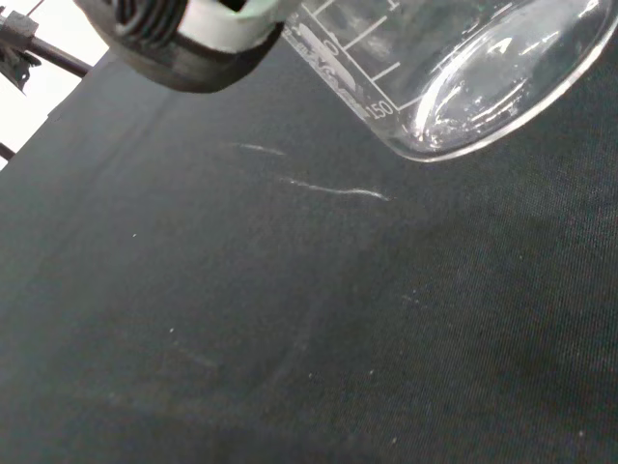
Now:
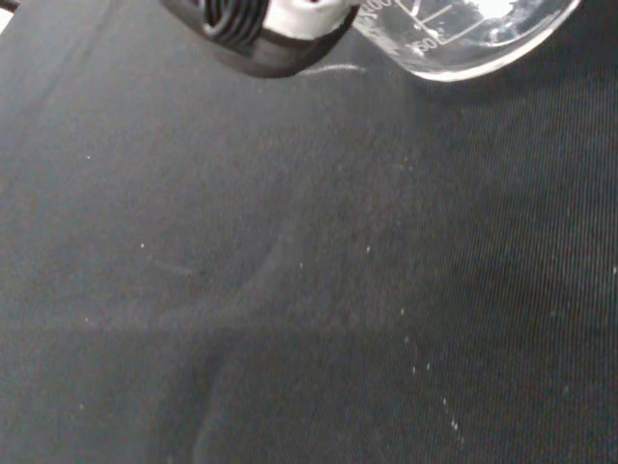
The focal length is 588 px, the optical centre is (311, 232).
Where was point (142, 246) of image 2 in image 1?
[171, 330]
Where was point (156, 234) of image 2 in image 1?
[185, 321]
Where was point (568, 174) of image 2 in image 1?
[552, 334]
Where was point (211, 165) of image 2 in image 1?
[242, 263]
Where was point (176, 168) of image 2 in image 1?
[210, 260]
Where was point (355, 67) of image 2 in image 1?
[380, 195]
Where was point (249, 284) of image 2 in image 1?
[262, 387]
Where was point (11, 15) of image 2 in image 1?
[79, 80]
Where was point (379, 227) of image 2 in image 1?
[383, 353]
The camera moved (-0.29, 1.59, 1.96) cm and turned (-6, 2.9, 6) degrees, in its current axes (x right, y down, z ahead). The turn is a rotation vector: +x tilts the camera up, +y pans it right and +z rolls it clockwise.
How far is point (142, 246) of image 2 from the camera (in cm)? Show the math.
Same point in image 1: (171, 330)
Lens distortion: small
Without the rotation = (171, 330) rotated by (6, -2.9, -6) degrees = (149, 284)
Disparity in y = 284 - 246 = 38 px
Pixels from centre = 284 - 232 = 52 px
Depth = (focal length * move down - pixels from centre * move ahead) / disparity = (588 * 1.59 - 52 * 1.96) / 38 = (934.92 - 101.92) / 38 = 833 / 38 = 21.9 cm
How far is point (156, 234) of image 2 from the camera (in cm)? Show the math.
Same point in image 1: (185, 321)
Lens distortion: small
Without the rotation = (185, 321) rotated by (6, -2.9, -6) degrees = (162, 274)
Disparity in y = 274 - 234 = 40 px
Pixels from centre = 274 - 232 = 42 px
Depth = (focal length * move down - pixels from centre * move ahead) / disparity = (588 * 1.59 - 42 * 1.96) / 40 = (934.92 - 82.32) / 40 = 852.6 / 40 = 21.3 cm
